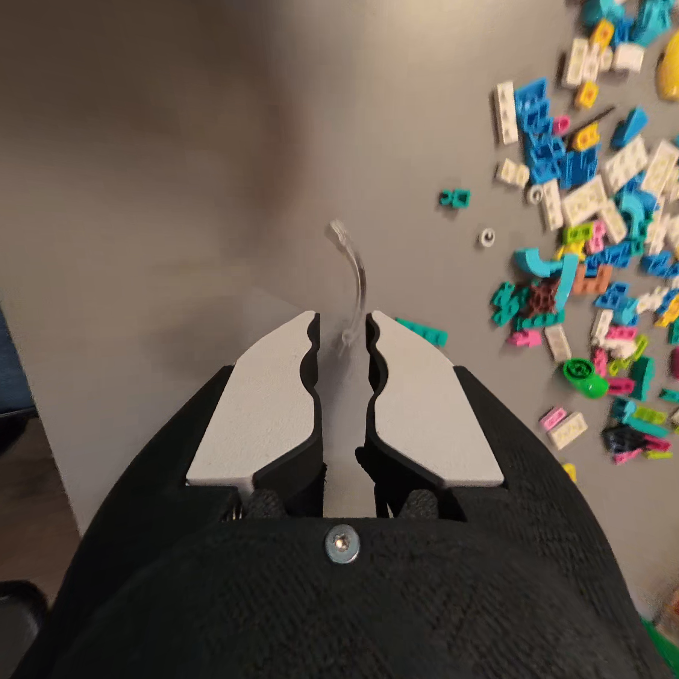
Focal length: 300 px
the table at (179, 167) depth (from camera): 12.4 cm.
the surface at (98, 23) depth value: 10.7 cm.
camera range to the surface at (425, 225): 15.0 cm.
